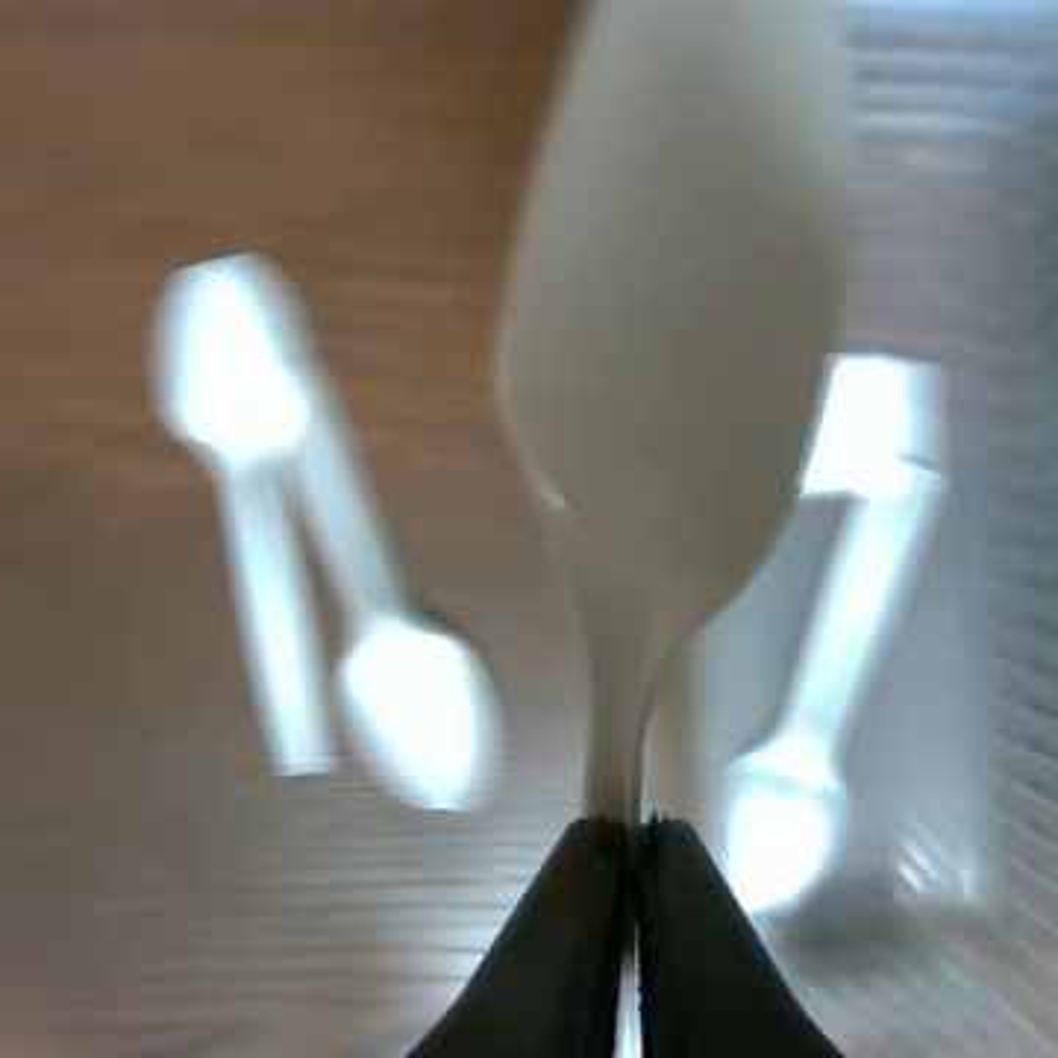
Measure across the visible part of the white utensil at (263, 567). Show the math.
Real size ≈ 16.9 cm
Endpoints: (205, 264), (303, 772)
Apparent size = √((303 − 205)² + (772 − 264)²) = 517 px
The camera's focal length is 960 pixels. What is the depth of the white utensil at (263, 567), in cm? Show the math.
Distance = focal length × real size / apparent size = 960 × 16.9 / 517 = 31.4 cm
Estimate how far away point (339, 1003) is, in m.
0.322
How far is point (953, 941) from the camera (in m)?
0.345
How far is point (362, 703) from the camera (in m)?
0.319
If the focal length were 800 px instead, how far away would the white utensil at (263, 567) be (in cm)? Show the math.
Distance = focal length × real size / apparent size = 800 × 16.9 / 517 = 26.2 cm
